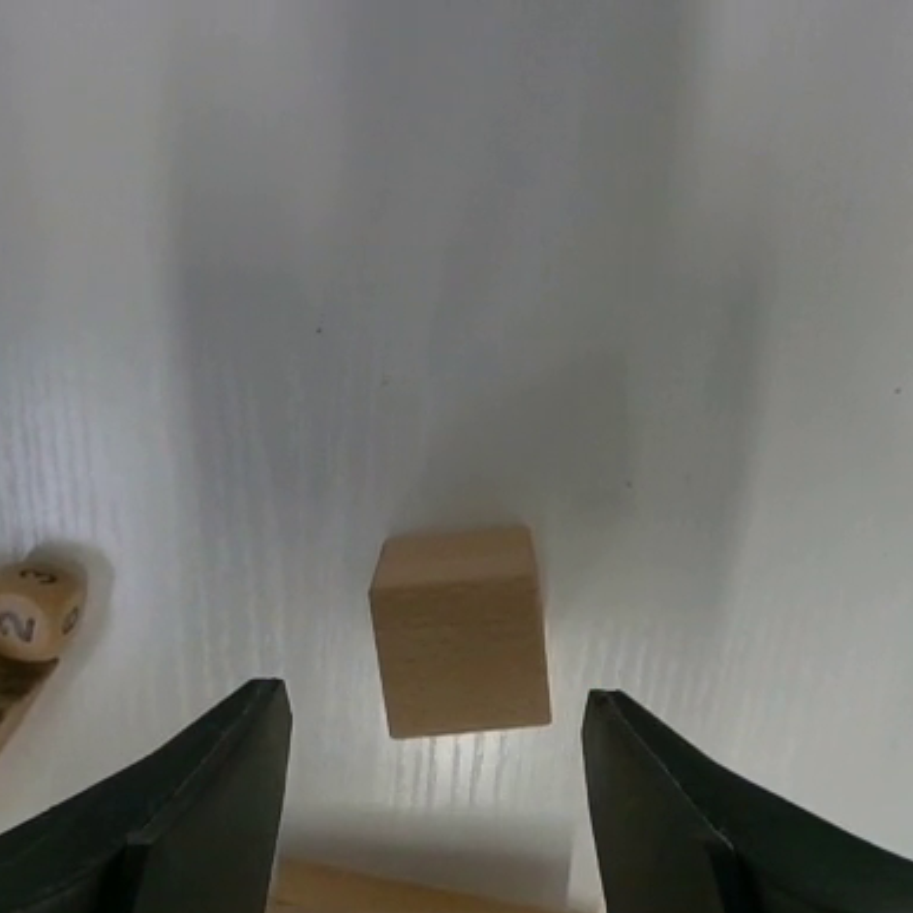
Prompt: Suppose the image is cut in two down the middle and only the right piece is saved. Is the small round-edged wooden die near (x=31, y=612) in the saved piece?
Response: no

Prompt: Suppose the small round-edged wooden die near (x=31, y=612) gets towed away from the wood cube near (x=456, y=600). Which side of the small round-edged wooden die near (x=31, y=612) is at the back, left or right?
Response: right

